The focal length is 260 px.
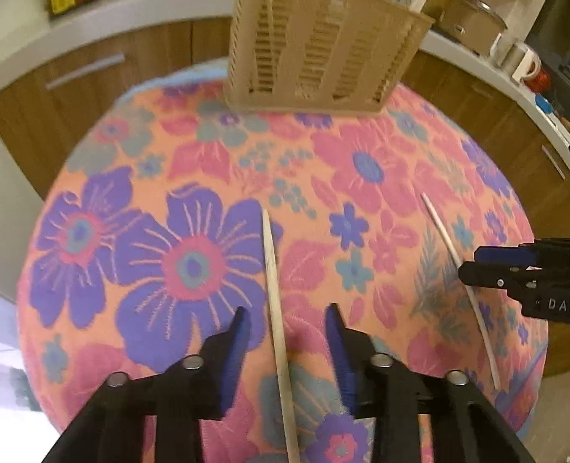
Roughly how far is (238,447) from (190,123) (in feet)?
0.820

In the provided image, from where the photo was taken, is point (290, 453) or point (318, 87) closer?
point (290, 453)

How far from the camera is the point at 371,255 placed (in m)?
0.178

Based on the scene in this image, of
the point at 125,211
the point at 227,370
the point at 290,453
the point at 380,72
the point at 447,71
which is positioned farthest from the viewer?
the point at 447,71

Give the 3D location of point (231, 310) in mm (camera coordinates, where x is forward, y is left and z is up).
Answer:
(142, 31, -45)

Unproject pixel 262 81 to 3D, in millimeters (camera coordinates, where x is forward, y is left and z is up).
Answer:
(210, 21, 140)

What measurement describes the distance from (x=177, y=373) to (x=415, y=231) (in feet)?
0.659

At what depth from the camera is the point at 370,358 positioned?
0.252 ft

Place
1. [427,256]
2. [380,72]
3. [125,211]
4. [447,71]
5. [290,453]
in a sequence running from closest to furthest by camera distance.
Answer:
[290,453] < [125,211] < [427,256] < [380,72] < [447,71]

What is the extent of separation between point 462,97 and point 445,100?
0.073 metres

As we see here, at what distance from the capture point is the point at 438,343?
0.153 meters

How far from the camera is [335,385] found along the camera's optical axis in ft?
0.426

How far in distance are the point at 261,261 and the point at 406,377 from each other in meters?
0.113

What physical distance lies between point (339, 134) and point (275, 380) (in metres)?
0.222

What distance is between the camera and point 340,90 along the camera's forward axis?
0.236 meters

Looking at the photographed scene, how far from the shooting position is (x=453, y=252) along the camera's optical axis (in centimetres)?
19.5

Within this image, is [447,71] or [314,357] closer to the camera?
[314,357]

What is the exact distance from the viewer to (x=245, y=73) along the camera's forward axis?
200mm

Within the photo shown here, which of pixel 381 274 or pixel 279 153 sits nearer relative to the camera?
pixel 381 274

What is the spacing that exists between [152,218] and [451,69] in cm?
72.8

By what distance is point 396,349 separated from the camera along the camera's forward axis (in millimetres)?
147

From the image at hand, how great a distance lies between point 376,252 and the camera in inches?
7.12

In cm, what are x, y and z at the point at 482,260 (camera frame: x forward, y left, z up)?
(17.7, -17.3, -2.2)
